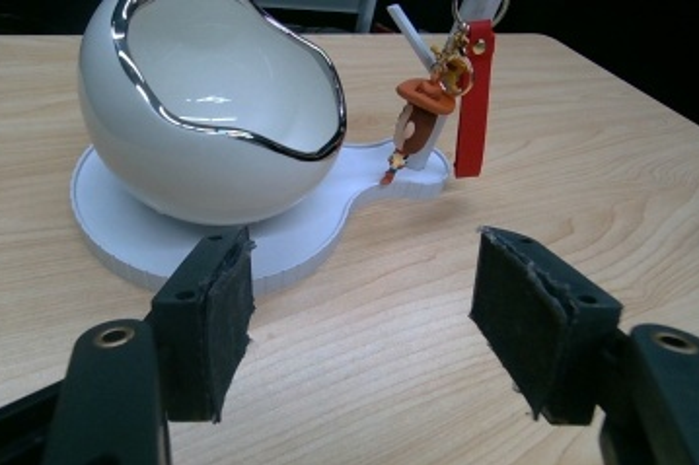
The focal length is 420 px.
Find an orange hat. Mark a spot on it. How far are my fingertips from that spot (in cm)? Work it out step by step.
Where the fingertips would meet: pixel (359, 261), depth: about 11.4 cm
Orange hat: pixel (421, 92), depth: about 25.0 cm
Ahead = object depth - fingertip depth = 25.0 - 11.4 = 13.6 cm
Right of the fingertips: about 4.9 cm
Down from the fingertips: about -9.1 cm
Total distance = sqrt(ahead^2 + right^2 + down^2) = sqrt(13.6^2 + 4.9^2 + (-9.1)^2) = 17.1 cm
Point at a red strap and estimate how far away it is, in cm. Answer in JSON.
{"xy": [470, 141], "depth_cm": 28.6}
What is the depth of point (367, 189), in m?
0.290
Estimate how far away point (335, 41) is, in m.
0.486
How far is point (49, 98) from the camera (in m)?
0.318
